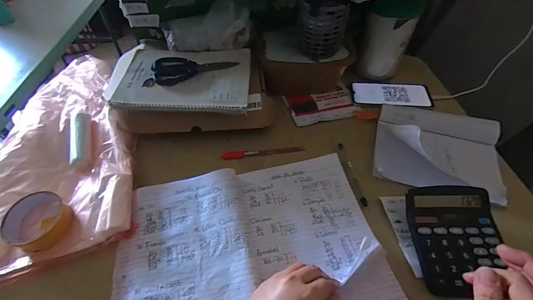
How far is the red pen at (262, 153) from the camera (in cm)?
51.6
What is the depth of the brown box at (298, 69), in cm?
60.9
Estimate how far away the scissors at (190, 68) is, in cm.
56.0
